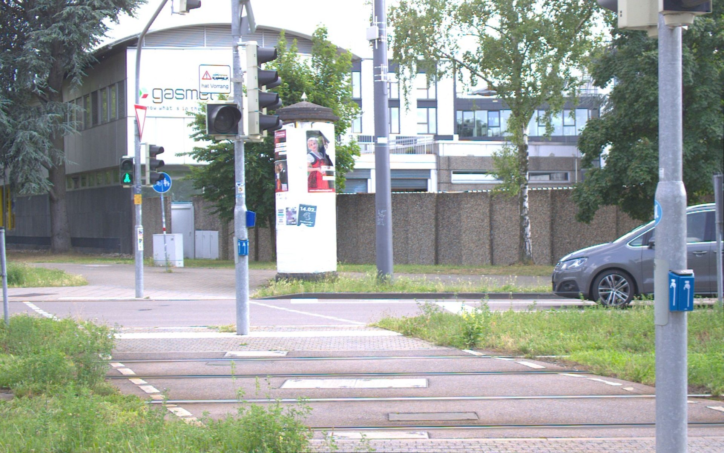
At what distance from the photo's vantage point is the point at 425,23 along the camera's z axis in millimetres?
33853

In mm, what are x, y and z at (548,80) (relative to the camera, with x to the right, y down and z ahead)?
(5091, -3763, 34736)

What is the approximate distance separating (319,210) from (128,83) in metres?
25.5

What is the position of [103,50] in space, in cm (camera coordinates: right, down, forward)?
(-1001, -666, 5044)

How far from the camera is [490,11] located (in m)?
35.3

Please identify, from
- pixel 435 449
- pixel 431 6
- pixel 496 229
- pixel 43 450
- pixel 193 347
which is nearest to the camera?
pixel 43 450

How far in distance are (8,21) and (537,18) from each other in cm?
2623

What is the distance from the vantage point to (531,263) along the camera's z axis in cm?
3633

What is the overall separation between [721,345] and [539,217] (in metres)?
22.5

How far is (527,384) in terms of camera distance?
37.0ft

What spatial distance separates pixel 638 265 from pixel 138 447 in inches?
571

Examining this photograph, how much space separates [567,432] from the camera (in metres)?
9.04

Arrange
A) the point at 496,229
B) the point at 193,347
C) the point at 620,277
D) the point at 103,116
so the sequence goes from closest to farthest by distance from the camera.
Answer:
the point at 193,347, the point at 620,277, the point at 496,229, the point at 103,116

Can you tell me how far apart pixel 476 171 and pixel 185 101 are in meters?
16.2

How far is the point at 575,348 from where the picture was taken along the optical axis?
1387cm

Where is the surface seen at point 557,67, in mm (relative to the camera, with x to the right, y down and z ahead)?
(5070, -3921, 33139)

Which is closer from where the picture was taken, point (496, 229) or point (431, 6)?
point (431, 6)

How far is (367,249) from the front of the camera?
141ft

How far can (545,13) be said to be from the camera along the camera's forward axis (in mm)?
34177

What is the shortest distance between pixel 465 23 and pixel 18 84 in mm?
21798

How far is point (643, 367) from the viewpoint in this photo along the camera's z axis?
1209cm

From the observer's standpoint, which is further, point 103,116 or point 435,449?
point 103,116
